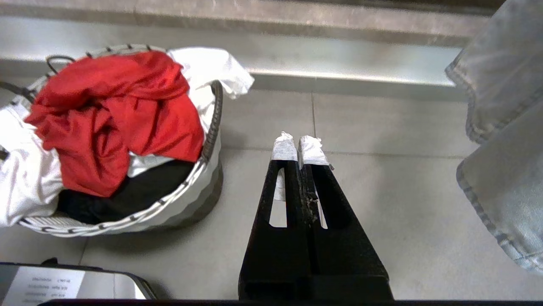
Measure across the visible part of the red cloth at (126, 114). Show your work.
True span ≈ 20.4 cm
Edges: (44, 148), (187, 90)
Apparent span = √((187 − 44)² + (148 − 90)²) = 154 px
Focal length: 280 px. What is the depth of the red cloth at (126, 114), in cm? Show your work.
Depth = focal length × true span / apparent span = 280 × 20.4 / 154 = 37.1 cm
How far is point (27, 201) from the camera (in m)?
0.372
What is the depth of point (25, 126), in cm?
43.7
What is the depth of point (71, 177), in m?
0.387
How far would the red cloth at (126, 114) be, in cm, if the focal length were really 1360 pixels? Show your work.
Depth = focal length × true span / apparent span = 1360 × 20.4 / 154 = 180.2 cm
